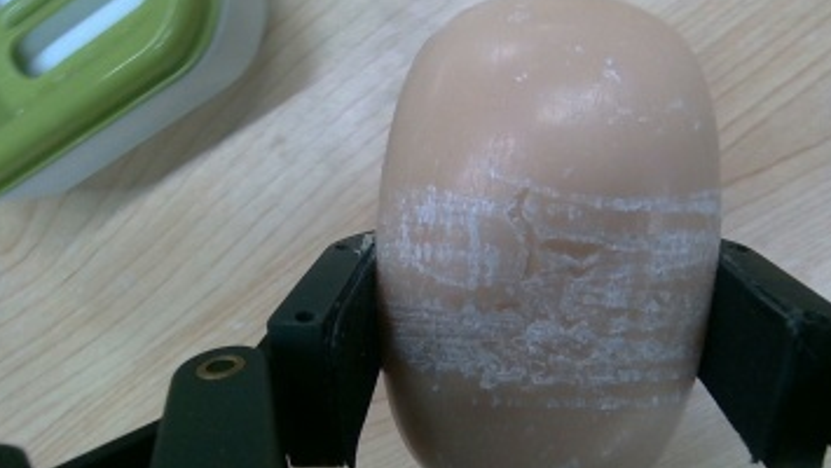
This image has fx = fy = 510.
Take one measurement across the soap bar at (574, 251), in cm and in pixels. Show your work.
Physical span: about 4.7 cm
Endpoints: (380, 251), (717, 251)
Apparent span = 717 - 380 = 337 px
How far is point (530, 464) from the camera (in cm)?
7.4
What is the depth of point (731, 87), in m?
0.123
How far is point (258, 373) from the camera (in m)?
0.065
